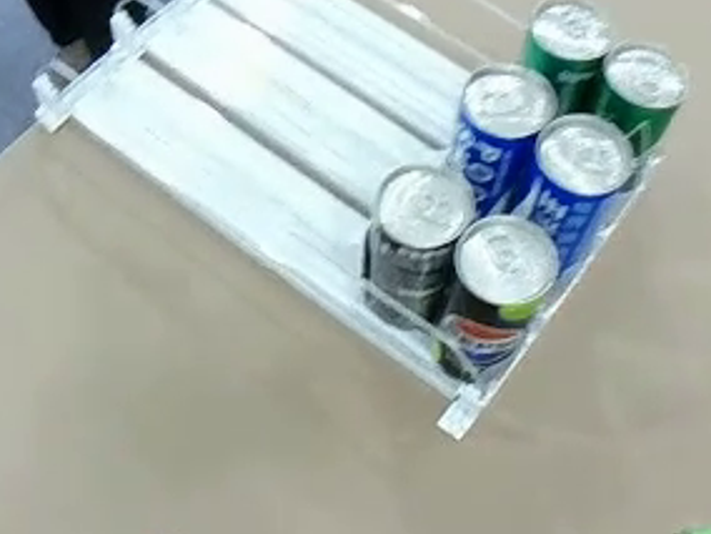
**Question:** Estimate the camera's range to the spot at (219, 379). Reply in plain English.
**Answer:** By my estimate, the spot at (219, 379) is 553 mm from the camera.

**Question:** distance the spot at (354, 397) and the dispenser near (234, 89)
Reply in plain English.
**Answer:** The distance from the spot at (354, 397) to the dispenser near (234, 89) is 247 mm.

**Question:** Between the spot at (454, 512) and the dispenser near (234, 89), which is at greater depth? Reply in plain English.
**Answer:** In terms of distance to the camera, between the spot at (454, 512) and the dispenser near (234, 89) the larger belongs to the dispenser near (234, 89).

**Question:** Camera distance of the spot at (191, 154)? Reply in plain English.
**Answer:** The camera is separated from the spot at (191, 154) by 622 mm.

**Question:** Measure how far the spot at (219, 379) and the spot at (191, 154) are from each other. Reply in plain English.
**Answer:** distance from the spot at (219, 379) to the spot at (191, 154) is roughly 166 mm

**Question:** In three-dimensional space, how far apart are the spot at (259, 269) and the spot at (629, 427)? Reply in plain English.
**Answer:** A straight line from the spot at (259, 269) to the spot at (629, 427) would be 261 mm long.

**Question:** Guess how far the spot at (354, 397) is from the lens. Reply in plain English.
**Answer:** By my estimate, the spot at (354, 397) is 552 mm from the camera.

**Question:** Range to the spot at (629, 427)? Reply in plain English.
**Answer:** Looking through the camera, the spot at (629, 427) is about 550 mm away.

